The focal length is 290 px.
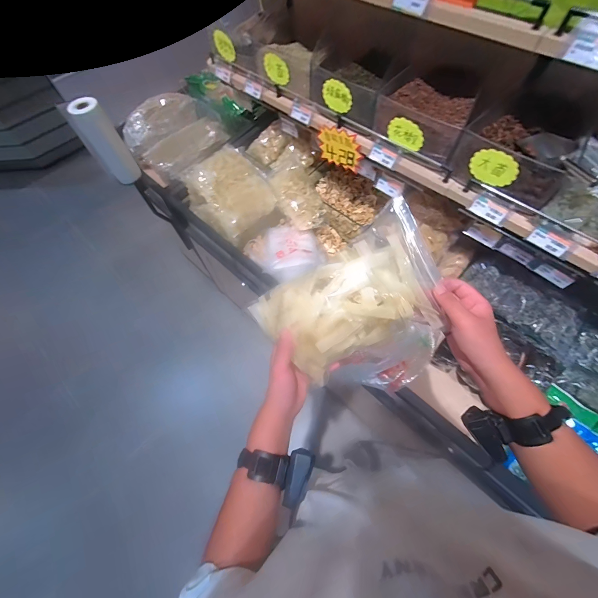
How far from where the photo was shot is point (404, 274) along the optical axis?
424 mm

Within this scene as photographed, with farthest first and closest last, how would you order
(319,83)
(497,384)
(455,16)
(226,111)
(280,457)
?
(226,111) > (319,83) > (455,16) > (280,457) > (497,384)

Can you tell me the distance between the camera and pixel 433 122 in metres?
0.75

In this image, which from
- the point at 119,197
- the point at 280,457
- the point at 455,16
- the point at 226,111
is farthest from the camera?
the point at 119,197

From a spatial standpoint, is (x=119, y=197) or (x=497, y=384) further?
(x=119, y=197)

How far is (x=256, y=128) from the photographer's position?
1295 millimetres

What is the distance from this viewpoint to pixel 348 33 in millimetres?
1079

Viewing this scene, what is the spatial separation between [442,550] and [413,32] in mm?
1341

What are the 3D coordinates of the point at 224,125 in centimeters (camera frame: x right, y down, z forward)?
(-39.7, -93.1, 154.0)

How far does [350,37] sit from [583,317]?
1.26 m

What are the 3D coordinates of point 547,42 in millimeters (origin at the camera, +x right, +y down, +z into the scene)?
(483, -498, 558)

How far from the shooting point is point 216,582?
304 mm

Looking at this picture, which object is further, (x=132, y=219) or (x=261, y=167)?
(x=132, y=219)

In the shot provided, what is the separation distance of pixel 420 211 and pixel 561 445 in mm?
866

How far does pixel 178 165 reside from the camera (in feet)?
4.43

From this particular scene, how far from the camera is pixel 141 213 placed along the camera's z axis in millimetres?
2177

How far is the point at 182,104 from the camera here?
1458mm

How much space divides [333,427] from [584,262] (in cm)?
115.0

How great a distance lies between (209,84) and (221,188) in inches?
32.41

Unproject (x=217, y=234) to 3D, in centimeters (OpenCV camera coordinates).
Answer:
(-31.0, -24.6, 108.8)

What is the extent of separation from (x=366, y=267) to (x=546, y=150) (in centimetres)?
64.3

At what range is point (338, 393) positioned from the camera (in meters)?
1.42

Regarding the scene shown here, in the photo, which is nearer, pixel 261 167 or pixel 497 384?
pixel 497 384
